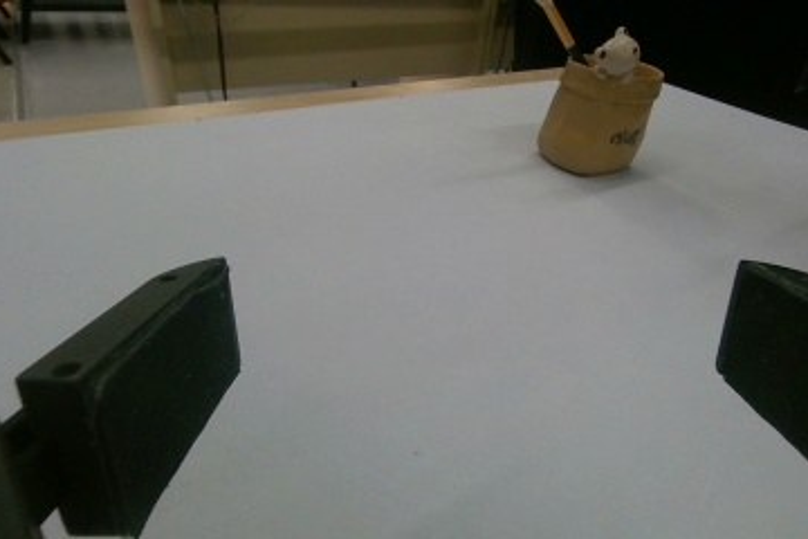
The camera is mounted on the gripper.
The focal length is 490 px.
**Suppose a robot must pull the tan cup, not push it, so it lines up with the image centre. Which side of the tan cup should the gripper hold, right or left?**
left

**If an object sitting exactly at the photo's centre swapped places with the paintbrush, which way would the paintbrush move, right or left?**
left

